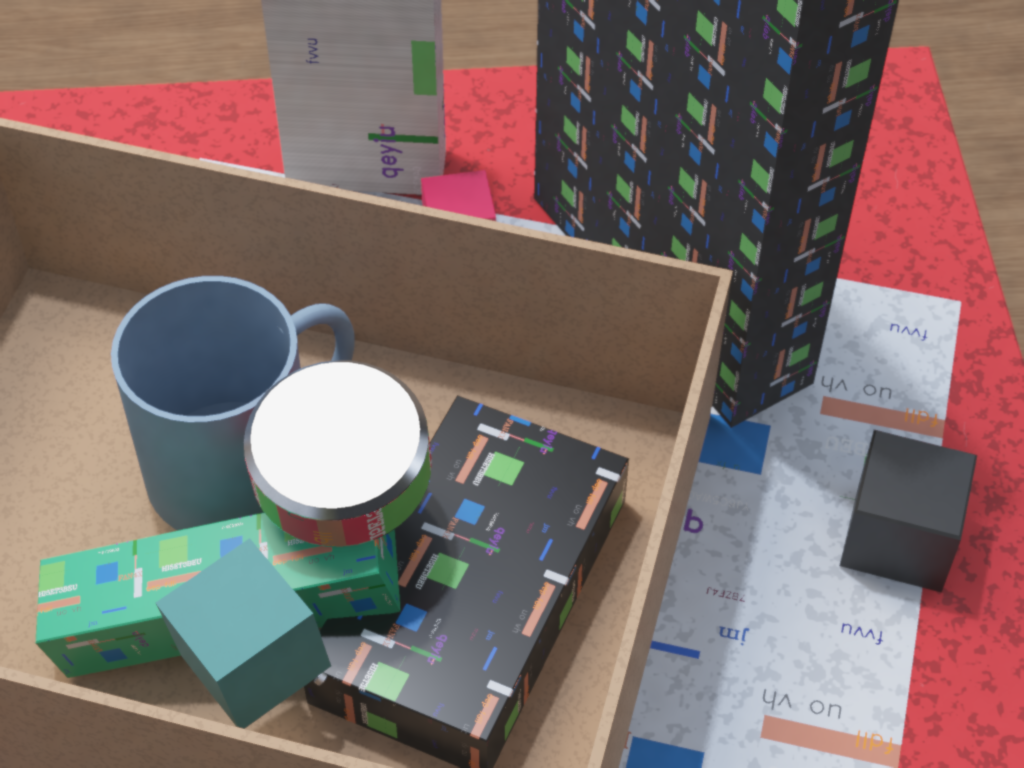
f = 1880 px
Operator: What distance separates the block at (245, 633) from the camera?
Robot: 79.7cm.
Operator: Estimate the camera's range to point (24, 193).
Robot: 101.4cm.
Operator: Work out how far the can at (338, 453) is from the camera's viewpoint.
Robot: 85.4cm.
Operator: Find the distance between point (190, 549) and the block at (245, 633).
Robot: 10.3cm.
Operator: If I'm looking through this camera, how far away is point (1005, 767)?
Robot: 89.1cm.
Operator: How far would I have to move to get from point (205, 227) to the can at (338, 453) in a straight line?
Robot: 20.0cm.
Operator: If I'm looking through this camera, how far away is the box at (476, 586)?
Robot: 89.8cm.
